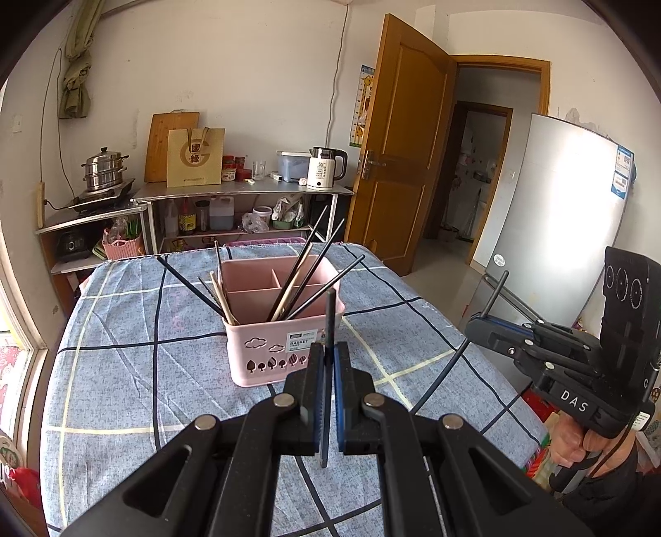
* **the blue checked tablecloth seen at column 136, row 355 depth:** 0.30 m
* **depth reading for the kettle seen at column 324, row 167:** 1.26 m
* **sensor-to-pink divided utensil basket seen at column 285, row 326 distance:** 0.28 m
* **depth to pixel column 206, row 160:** 1.13 m
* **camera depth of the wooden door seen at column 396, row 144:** 1.39 m
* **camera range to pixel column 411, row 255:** 2.11 m
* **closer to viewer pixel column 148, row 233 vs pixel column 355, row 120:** Pixel column 148, row 233
